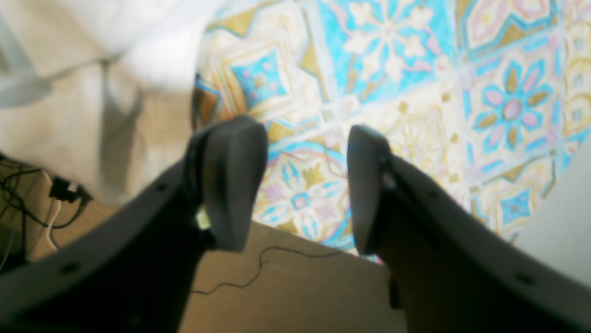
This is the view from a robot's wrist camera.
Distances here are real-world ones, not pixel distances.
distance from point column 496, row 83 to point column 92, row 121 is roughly 10.8 in
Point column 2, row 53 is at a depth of 6.0 in.
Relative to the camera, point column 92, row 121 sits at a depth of 6.8 in.
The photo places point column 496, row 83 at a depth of 8.8 in.
